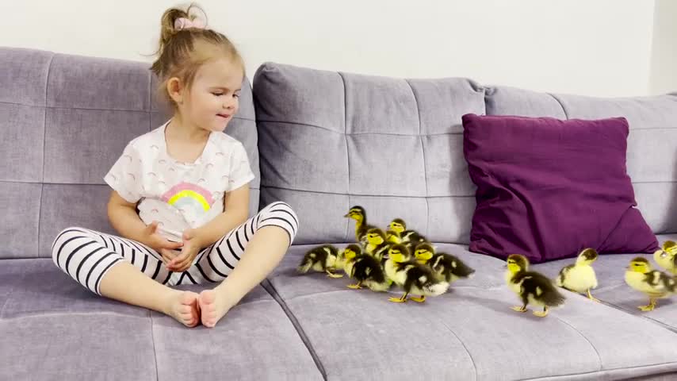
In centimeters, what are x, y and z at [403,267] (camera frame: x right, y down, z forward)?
(15, 17, 133)

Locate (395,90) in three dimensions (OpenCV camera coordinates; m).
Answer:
(0.20, -0.34, 1.99)

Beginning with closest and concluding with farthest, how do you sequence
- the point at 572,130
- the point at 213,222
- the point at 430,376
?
the point at 430,376 → the point at 213,222 → the point at 572,130

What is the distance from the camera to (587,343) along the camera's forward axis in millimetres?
1167

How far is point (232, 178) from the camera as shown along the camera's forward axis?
163cm

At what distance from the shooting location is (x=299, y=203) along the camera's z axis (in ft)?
5.86

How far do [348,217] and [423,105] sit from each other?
0.49 m

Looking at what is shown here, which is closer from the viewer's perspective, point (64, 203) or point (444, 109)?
point (64, 203)

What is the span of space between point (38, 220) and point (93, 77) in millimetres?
424

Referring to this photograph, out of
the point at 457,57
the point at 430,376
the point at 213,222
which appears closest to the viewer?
the point at 430,376

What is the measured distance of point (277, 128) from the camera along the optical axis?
1.83 meters

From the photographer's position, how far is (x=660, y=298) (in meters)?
1.44

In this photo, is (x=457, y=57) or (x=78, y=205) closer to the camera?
(x=78, y=205)

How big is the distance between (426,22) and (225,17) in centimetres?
84

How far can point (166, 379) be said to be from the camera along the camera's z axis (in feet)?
3.05

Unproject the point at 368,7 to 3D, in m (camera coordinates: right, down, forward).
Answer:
(0.12, -0.73, 2.34)

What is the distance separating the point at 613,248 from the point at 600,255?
49 millimetres

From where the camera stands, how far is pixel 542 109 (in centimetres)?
210

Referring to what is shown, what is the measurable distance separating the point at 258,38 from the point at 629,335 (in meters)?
1.59

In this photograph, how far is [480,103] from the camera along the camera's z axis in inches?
80.8

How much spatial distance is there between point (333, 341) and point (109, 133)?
0.96 metres

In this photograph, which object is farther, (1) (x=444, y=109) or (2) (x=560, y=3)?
(2) (x=560, y=3)

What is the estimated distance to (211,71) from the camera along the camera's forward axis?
5.09 ft
